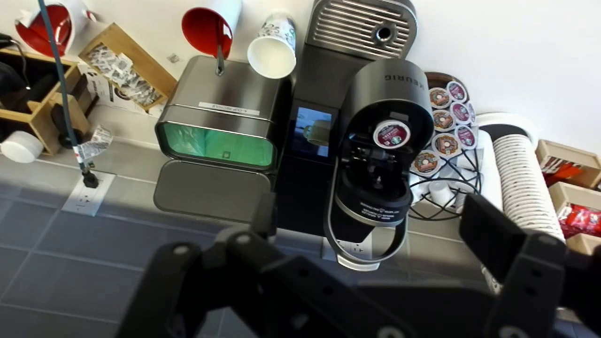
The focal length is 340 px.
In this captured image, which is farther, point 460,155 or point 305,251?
point 305,251

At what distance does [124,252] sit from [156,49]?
0.445 meters

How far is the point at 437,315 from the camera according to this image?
0.085 meters

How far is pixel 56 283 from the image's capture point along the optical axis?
25.83 inches

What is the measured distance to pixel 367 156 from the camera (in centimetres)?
51.8

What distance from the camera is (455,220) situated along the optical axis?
91.6 centimetres

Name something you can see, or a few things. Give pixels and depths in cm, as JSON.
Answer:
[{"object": "brewer", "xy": [385, 87], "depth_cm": 45.5}, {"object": "metal bin", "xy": [211, 84], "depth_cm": 70.9}]

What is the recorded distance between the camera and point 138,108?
89.0 centimetres

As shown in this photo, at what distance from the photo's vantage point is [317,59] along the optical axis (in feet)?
2.124

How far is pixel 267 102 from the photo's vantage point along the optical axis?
0.697 meters

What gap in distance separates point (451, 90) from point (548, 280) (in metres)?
0.682

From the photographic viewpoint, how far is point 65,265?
26.66 inches

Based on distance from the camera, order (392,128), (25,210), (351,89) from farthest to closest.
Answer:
(25,210) → (351,89) → (392,128)

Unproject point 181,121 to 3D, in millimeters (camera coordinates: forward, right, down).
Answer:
(642, -228, -91)

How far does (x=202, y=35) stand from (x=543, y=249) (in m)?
0.635

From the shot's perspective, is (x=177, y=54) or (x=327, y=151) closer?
(x=327, y=151)

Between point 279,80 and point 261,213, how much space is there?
2.096 ft

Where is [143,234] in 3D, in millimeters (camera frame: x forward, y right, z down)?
(739, -342, 139)
